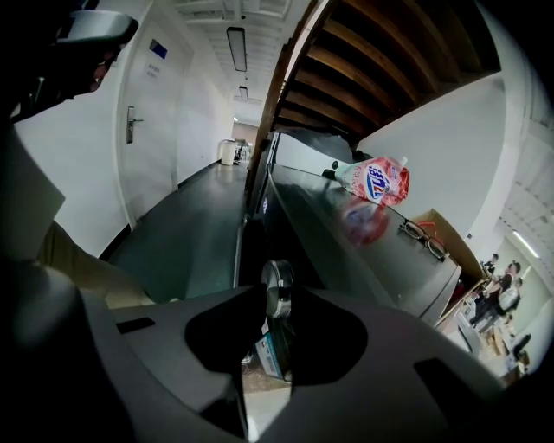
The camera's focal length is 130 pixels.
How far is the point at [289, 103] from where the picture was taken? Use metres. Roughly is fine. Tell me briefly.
Depth: 1.2 metres.

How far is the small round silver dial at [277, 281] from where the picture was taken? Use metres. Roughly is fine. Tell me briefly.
Depth: 0.1 metres.

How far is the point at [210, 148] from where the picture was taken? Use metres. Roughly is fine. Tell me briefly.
Depth: 3.1 metres.

